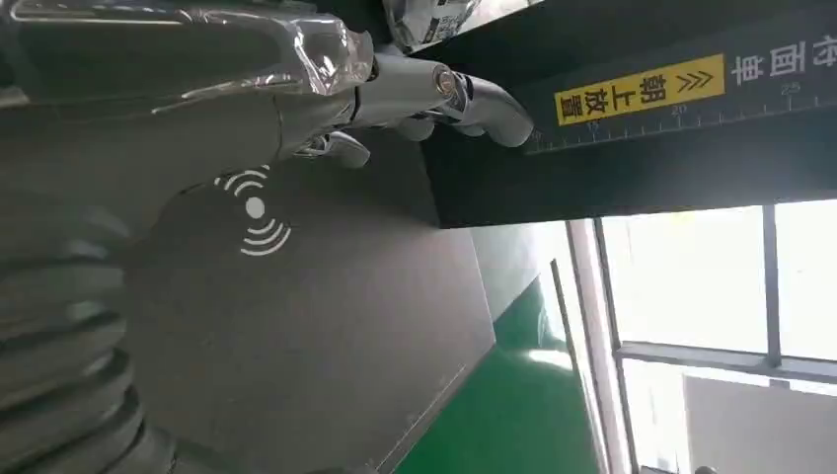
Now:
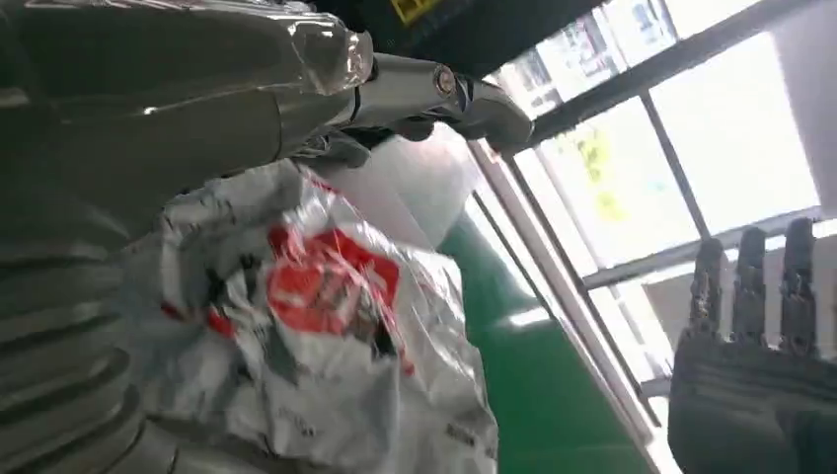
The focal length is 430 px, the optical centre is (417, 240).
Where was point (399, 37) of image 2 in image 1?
[551, 133]
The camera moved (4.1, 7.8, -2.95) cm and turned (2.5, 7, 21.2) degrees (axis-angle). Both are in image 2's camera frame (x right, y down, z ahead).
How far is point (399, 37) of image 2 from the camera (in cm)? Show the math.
Match in image 1: (551, 133)
Lens distortion: small
With the camera's turn undone = (551, 133) rotated by (-2.5, -7, -21.2) degrees = (453, 124)
Shift in y = 124 - 37 = 87 px
Pixels from centre = 124 - 240 = -116 px
Depth = (focal length * move down - pixels from centre * move ahead) / shift = (430 * 7.8 - (-116) * (-2.95)) / 87 = (3354 - 342.2) / 87 = 3011.8 / 87 = 34.6 cm
